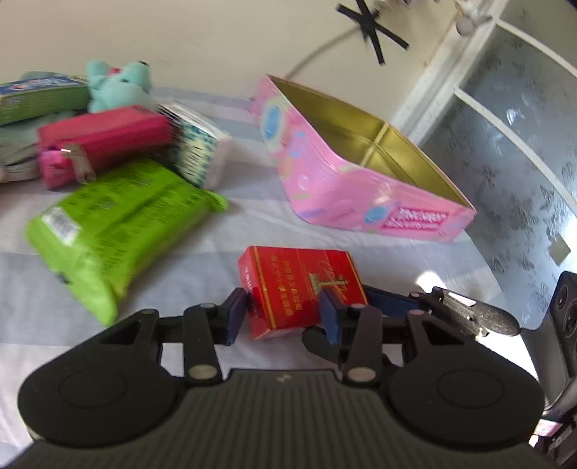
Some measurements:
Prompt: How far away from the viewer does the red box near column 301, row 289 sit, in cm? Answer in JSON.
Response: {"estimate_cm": 14.2}

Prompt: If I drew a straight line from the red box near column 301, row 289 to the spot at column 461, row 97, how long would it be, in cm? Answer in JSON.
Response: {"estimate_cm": 71.6}

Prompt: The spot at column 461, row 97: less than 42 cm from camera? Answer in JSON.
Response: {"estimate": false}

